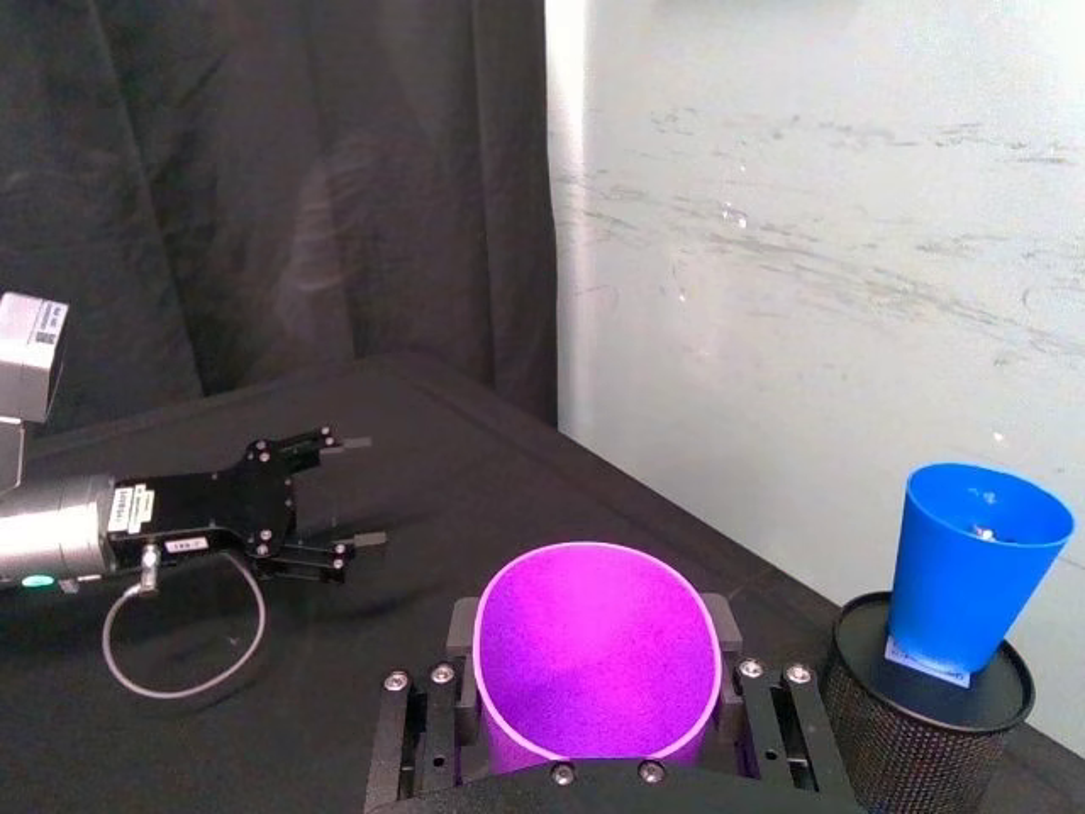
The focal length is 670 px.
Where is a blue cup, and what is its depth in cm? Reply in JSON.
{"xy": [975, 562], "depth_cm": 26.9}
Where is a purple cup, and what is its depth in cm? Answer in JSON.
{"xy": [592, 652], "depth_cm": 16.8}
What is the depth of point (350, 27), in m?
0.724
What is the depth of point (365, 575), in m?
0.506
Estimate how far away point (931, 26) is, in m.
0.556
